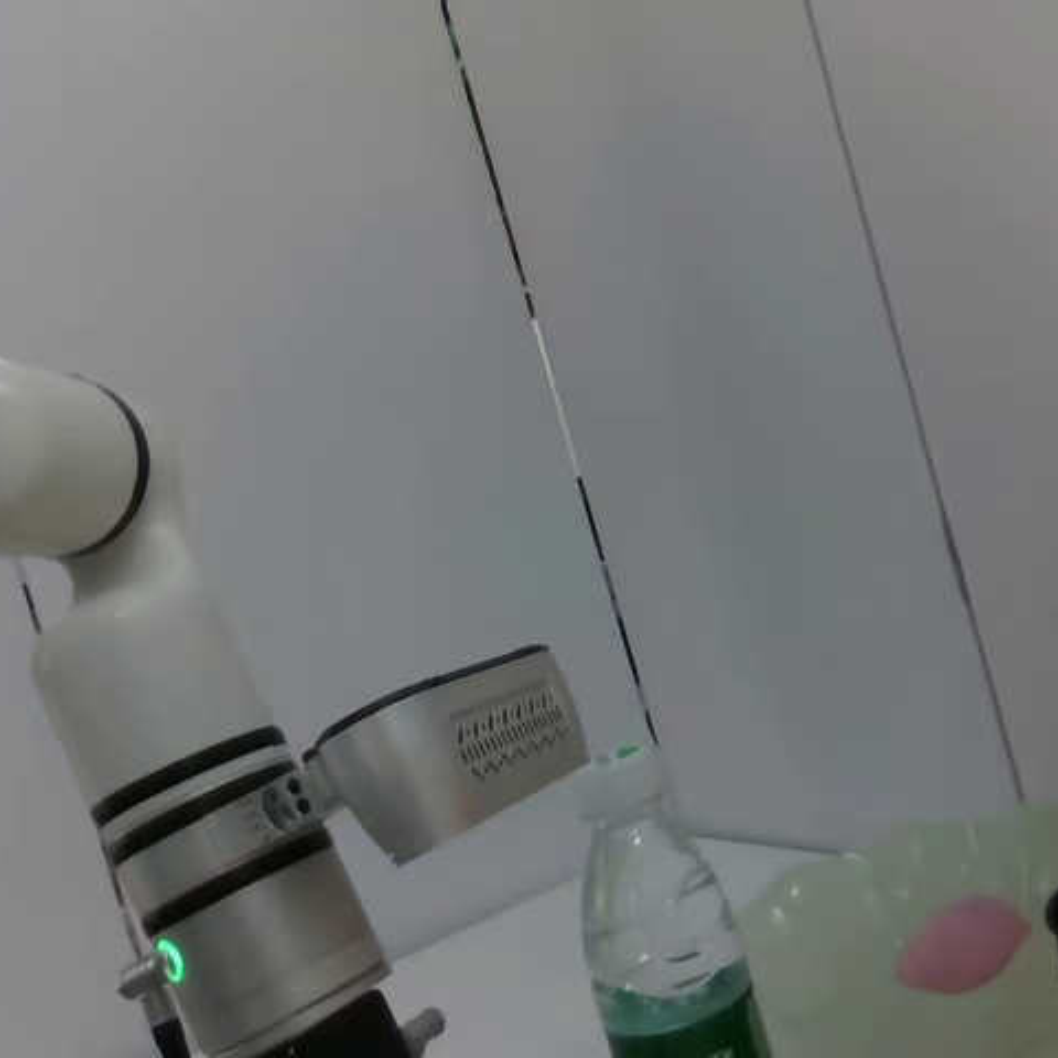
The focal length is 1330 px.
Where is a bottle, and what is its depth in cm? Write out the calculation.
Pixel: (675, 997)
Endpoints: (584, 932), (723, 895)
Size in the image = √((723 - 584)² + (932 - 895)²) = 144 px
Actual size ≈ 5.4 cm
Distance from the camera = focal length · actual size / size in the image = 1330 · 5.4 / 144 = 49.9 cm
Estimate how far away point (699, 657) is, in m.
1.00
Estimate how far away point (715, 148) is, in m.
0.83
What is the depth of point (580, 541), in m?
1.07
